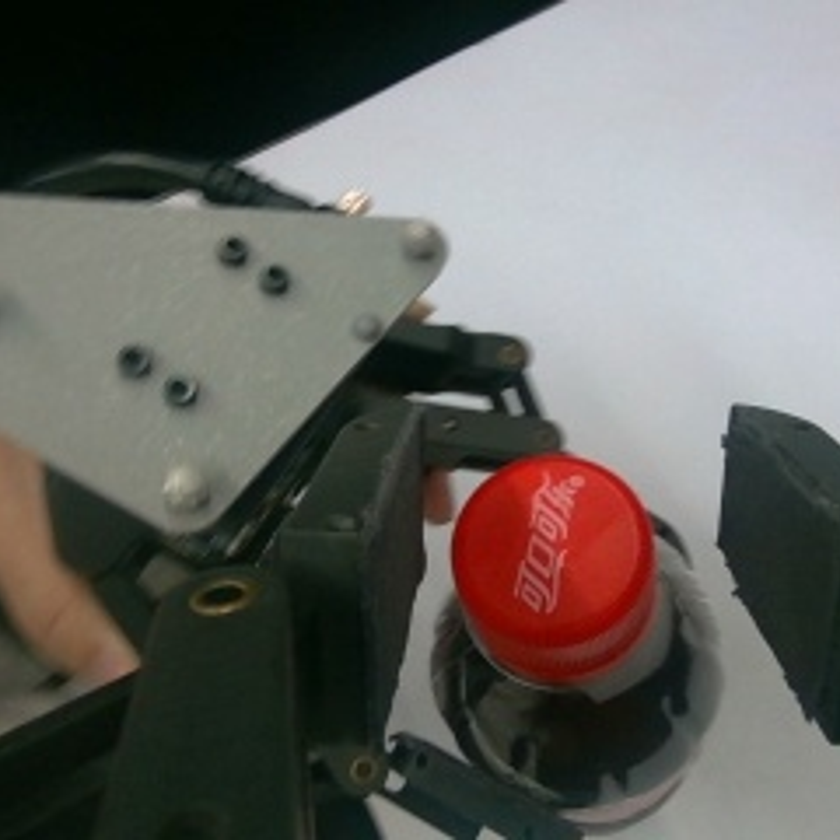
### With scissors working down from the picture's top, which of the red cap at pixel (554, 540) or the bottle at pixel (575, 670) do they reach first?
the red cap

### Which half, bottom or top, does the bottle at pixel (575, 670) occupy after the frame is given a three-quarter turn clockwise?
top

